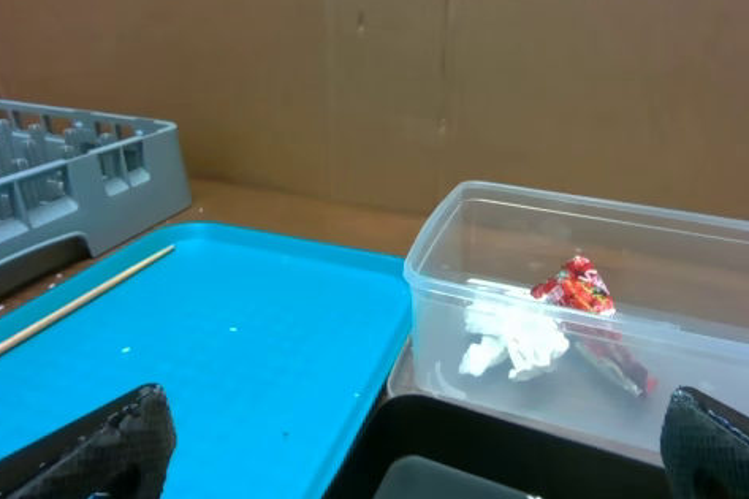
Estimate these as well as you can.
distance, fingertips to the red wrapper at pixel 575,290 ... 13.8 inches
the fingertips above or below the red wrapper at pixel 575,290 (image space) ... below
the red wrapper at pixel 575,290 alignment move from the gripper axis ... 5.1 inches right, 6.0 inches down
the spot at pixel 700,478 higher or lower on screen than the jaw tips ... lower
